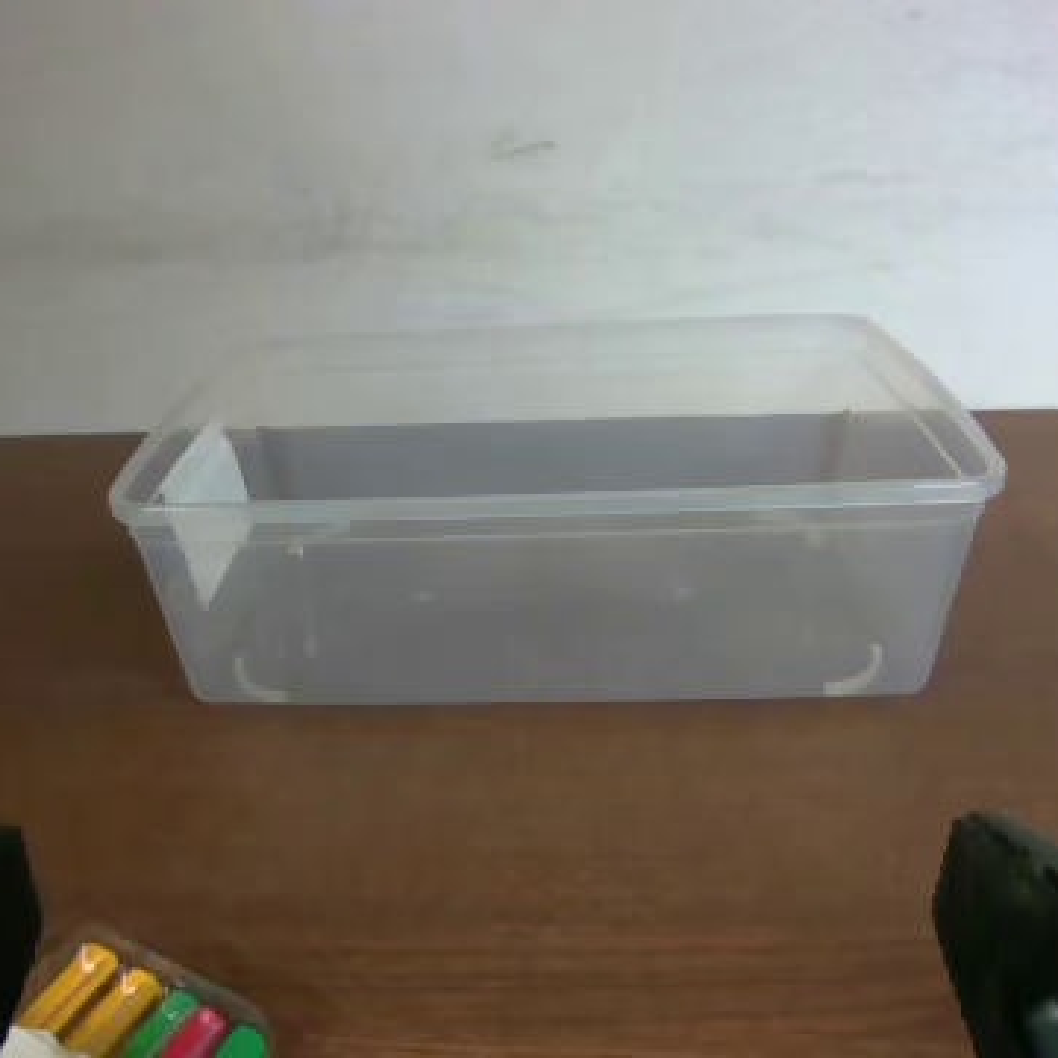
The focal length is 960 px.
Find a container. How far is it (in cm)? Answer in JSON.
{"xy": [630, 512], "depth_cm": 32.5}
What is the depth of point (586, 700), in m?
0.381
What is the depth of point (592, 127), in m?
0.548
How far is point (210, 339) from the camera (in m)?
0.632
